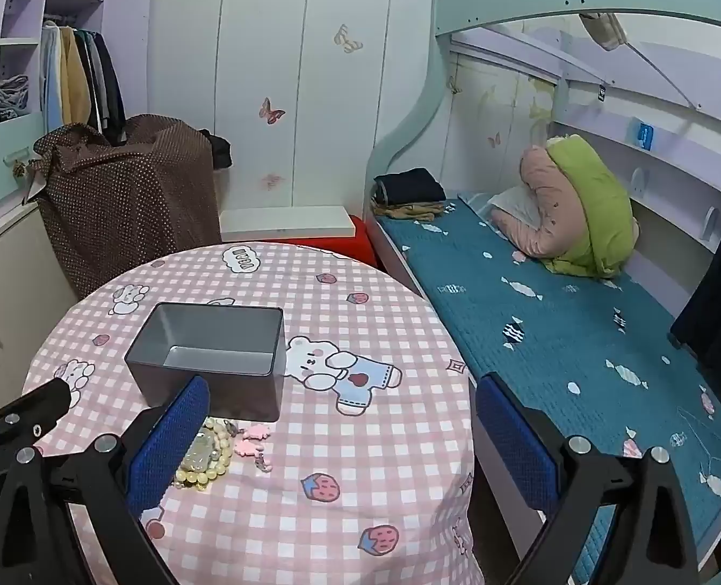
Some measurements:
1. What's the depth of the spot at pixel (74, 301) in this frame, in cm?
Around 86.6 cm.
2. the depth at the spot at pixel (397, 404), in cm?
It's roughly 32.3 cm from the lens.
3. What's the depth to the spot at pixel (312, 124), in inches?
The depth is 56.4 in.
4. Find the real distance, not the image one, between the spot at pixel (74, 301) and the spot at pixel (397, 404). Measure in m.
It's about 1.197 m.
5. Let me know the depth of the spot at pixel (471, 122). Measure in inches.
It's 61.5 in away.
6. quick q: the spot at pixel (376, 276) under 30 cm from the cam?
No
